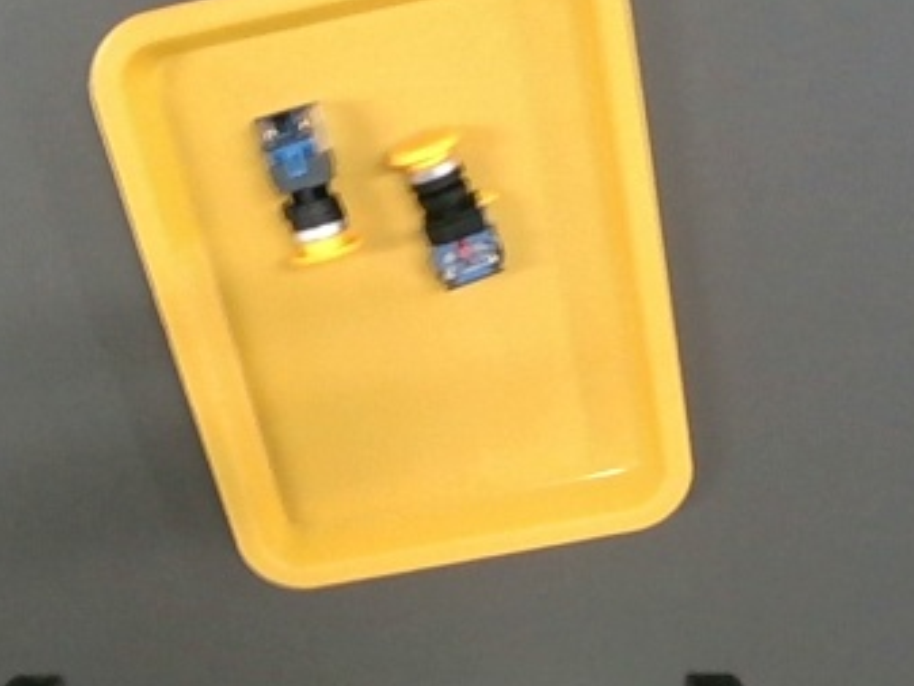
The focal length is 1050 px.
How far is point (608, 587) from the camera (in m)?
0.65
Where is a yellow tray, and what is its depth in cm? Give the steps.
Position in the image: (397, 421)
Opposite edges: (163, 320), (653, 212)
Size in the image = √((653 − 163)² + (320 − 212)²) = 502 px
Physical size ≈ 26.5 cm
Depth = focal length × physical size ÷ size in the image = 1050 × 26.5 ÷ 502 = 55.4 cm
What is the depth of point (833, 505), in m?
0.63
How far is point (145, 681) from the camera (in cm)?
68.4
